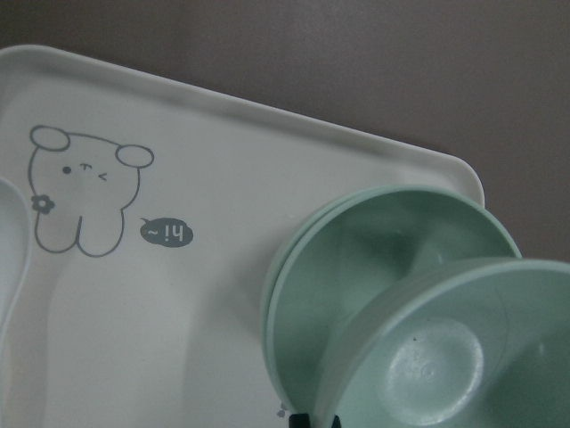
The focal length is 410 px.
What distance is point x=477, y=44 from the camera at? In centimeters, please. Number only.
28.8
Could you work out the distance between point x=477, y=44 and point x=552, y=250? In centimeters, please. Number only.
17.0
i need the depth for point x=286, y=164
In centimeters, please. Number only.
25.1
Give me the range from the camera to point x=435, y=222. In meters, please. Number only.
0.232
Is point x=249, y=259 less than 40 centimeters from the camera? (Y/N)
Y
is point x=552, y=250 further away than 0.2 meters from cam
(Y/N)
Y
